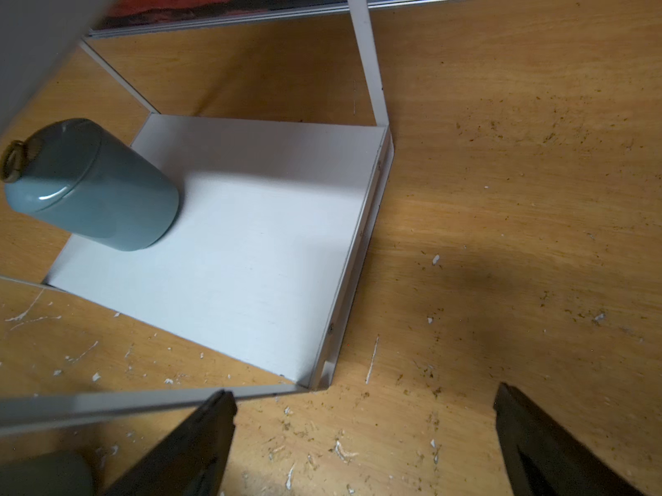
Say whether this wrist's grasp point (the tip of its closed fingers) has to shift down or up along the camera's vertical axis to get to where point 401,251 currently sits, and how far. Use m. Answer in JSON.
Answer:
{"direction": "up", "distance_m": 0.047}

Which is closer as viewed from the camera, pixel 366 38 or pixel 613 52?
pixel 366 38

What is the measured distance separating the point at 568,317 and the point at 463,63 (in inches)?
9.66

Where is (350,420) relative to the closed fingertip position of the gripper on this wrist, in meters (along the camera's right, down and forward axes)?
(0.004, 0.063, 0.101)

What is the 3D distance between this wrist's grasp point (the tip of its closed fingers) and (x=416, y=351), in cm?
11.6

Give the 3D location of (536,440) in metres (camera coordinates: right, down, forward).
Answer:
(0.058, 0.051, 0.073)

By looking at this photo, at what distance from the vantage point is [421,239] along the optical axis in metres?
0.223

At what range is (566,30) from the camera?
0.248 meters

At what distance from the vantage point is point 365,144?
0.755ft

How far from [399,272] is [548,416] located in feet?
0.479

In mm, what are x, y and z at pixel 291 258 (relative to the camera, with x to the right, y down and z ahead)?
(-28, 7, 215)

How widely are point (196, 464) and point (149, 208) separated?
8.42 inches

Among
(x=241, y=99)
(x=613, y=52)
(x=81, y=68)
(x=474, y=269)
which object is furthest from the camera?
(x=81, y=68)

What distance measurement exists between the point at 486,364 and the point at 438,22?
33.9cm

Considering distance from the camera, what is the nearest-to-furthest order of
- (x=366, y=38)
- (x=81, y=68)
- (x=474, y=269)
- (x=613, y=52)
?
(x=366, y=38)
(x=474, y=269)
(x=613, y=52)
(x=81, y=68)

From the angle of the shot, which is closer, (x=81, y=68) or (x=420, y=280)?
(x=420, y=280)

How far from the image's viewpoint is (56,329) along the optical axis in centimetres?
32.2

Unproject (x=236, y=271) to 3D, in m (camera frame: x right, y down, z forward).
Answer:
(-0.073, 0.017, 0.227)

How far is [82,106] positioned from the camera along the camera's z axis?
0.488 meters

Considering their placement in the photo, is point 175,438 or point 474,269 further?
point 474,269

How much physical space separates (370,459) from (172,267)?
20.8 cm

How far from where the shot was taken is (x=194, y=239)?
0.832 feet

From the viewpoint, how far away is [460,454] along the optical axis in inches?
6.61

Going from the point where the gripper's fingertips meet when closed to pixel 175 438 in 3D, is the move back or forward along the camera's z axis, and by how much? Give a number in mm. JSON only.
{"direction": "back", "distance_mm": 18}

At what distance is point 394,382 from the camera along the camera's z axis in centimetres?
19.4

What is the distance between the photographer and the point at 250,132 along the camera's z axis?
0.917 feet

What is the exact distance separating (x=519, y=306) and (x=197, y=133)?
13.04 inches
